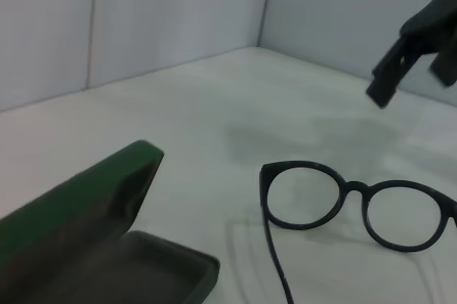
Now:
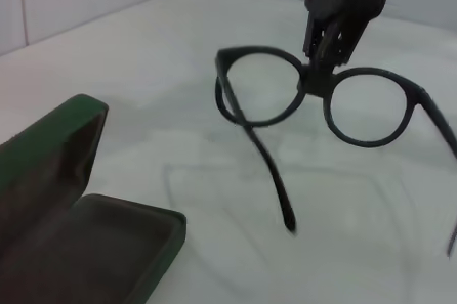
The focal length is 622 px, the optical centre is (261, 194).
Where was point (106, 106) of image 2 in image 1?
[161, 153]
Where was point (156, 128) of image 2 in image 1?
[198, 177]
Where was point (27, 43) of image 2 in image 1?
[87, 86]
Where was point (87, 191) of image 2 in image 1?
[133, 228]
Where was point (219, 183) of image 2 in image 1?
[252, 235]
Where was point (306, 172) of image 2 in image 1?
[335, 234]
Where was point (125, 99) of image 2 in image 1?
[172, 148]
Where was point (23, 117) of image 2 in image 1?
[78, 154]
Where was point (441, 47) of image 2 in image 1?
out of view
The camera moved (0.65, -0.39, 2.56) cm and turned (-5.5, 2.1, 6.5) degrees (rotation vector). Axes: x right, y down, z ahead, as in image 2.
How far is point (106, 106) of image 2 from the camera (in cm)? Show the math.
Match in image 1: (161, 153)
Lens distortion: small
With the camera's turn undone = (161, 153) rotated by (5.5, -2.1, -6.5) degrees = (129, 105)
Shift in x = 129 - 106 = 23 px
Pixels from centre = 129 - 261 = -132 px
Depth = (focal length * move right - pixels from centre * move ahead) / shift = (622 * 0.65 - (-132) * 2.56) / 23 = (404.3 - (-337.92)) / 23 = 742.22 / 23 = 32.3 cm
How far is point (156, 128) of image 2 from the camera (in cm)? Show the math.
Match in image 1: (198, 177)
Lens distortion: small
With the camera's turn undone = (198, 177) rotated by (5.5, -2.1, -6.5) degrees = (169, 125)
Shift in x = 169 - 156 = 13 px
Pixels from centre = 169 - 261 = -92 px
Depth = (focal length * move right - pixels from centre * move ahead) / shift = (622 * 0.65 - (-92) * 2.56) / 13 = (404.3 - (-235.52)) / 13 = 639.82 / 13 = 49.2 cm
